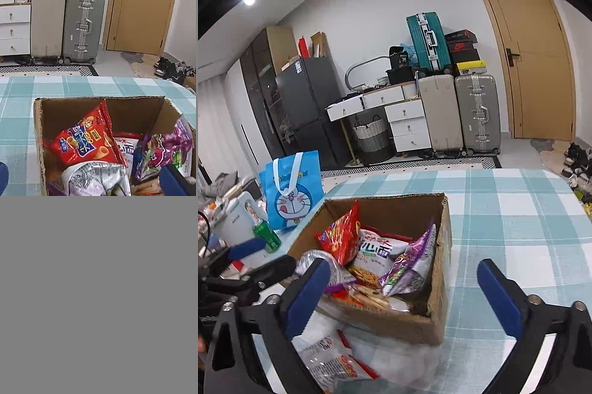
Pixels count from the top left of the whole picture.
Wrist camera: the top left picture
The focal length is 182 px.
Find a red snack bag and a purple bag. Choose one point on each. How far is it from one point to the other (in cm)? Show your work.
Red snack bag: pixel (85, 141), depth ≈ 23.5 cm
Purple bag: pixel (163, 153), depth ≈ 26.0 cm
Offset across the image ≈ 12.4 cm
Depth offset = 26.0 - 23.5 = 2.5 cm
Distance = √(offset across the image² + depth offset²) = √(12.4² + 2.5²) = 12.6 cm
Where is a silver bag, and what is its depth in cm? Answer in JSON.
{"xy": [94, 183], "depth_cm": 17.5}
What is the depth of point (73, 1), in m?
1.661
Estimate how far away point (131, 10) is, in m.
2.310
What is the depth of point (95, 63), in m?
2.216
